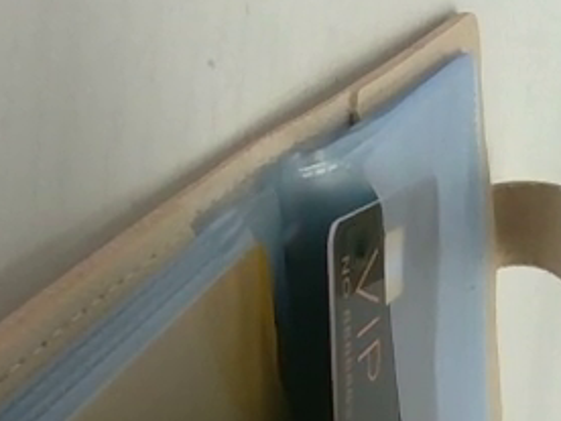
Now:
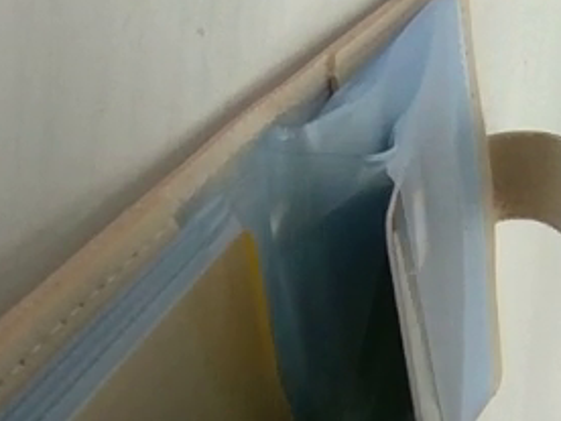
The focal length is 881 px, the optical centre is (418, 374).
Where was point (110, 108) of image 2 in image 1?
[126, 137]
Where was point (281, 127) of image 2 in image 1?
[299, 152]
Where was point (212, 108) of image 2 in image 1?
[223, 137]
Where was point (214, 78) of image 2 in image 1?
[225, 107]
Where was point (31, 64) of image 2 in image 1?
[51, 95]
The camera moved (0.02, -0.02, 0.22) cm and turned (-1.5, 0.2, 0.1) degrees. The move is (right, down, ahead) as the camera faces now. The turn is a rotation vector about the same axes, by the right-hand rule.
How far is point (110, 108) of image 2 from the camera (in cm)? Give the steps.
In image 1: (126, 137)
Lens distortion: small
With the camera's turn undone = (126, 137) rotated by (1.5, -0.2, -0.1) degrees = (120, 112)
Parallax in x = 120 − 110 = 10 px
Pixels from centre = 120 − 418 = -298 px
Depth = (focal length × move right − pixels from centre × move ahead) ÷ parallax = (881 × 0.02 − (-298) × 0.22) ÷ 10 = (17.62 − (-65.56)) ÷ 10 = 83.18 ÷ 10 = 8.3 cm
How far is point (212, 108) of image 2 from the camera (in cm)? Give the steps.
In image 1: (223, 137)
Lens distortion: small
With the camera's turn undone = (223, 137) rotated by (1.5, -0.2, -0.1) degrees = (218, 112)
Parallax in x = 218 − 212 = 6 px, too small to triangulate
Depth by eye ≈ 10.9 cm
